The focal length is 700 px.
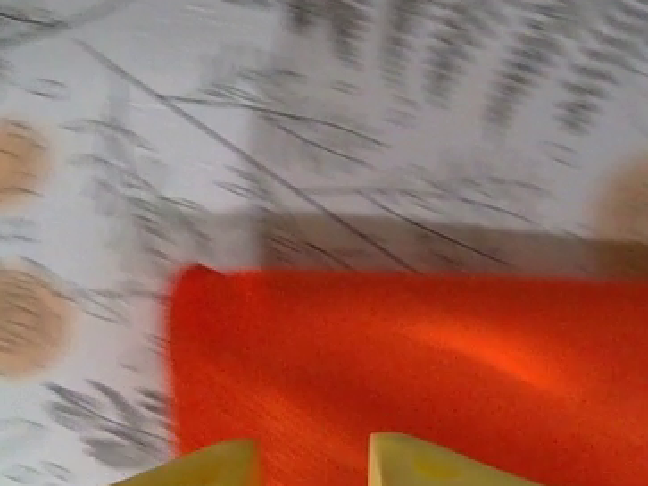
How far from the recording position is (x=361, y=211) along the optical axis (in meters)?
0.181

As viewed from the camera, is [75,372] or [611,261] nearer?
[75,372]

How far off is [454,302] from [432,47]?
0.213 ft

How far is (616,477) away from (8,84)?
0.608 ft

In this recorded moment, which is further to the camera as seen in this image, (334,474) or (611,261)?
(611,261)

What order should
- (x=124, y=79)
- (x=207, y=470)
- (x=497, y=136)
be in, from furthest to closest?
1. (x=497, y=136)
2. (x=124, y=79)
3. (x=207, y=470)

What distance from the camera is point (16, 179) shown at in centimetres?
16.3

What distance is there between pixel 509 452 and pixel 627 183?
81 mm

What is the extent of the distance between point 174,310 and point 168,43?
0.211 ft

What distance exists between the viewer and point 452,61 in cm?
17.9

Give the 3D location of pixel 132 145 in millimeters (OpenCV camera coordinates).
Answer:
(-46, -24, 167)

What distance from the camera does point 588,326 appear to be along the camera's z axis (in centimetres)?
18.2

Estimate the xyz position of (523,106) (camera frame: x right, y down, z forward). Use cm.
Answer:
(5.3, -3.6, 18.5)

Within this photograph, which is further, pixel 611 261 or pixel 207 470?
pixel 611 261

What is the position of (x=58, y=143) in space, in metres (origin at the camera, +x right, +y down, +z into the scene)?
(-0.064, -0.024, 0.163)

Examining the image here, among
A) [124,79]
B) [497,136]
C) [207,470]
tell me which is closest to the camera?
[207,470]

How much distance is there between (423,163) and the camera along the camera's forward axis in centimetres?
18.2

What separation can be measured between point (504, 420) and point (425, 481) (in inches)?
4.31

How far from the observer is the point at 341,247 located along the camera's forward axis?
0.597ft

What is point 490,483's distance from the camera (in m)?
0.077

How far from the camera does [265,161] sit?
0.571 feet

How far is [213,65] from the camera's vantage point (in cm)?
16.7

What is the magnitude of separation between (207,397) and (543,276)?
0.318 ft
